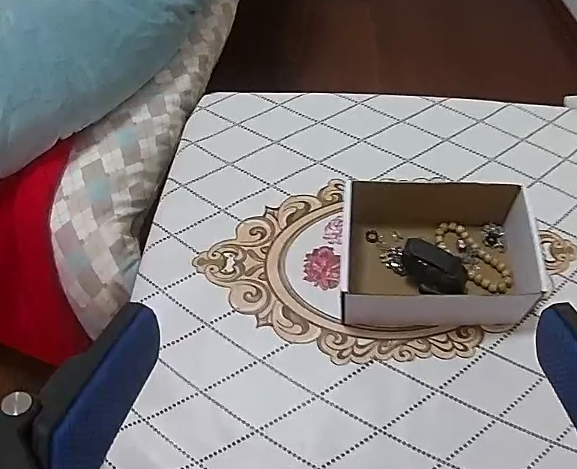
What's nearer the camera in this picture, the small open cardboard box at (443,309) or the spot at (222,113)?
=> Going with the small open cardboard box at (443,309).
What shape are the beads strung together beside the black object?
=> Round
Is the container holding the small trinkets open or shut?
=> Open
Given 0.7 m, is the light blue duvet at (27,22) nearer the camera than that?
=> Yes
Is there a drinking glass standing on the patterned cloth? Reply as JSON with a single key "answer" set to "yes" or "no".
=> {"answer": "no"}
Estimate how far from the lens the black case at (435,266) is. I need it in m. Roughly is fine.
=> It's 0.39 m away.
Quick check: how far is the black case at (435,266) from the white diamond-pattern cloth at (342,450) in m? Roughly is fine.
=> Just about 0.18 m.
